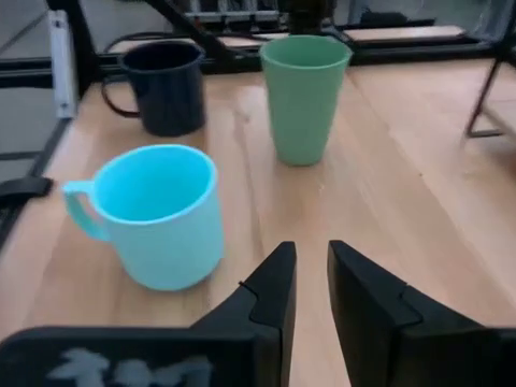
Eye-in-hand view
Next: overall length of the green cup at column 303, row 97.
Answer: Roughly 0.132m.
gripper aperture needed for the green cup at column 303, row 97?
Answer: Roughly 0.072m.
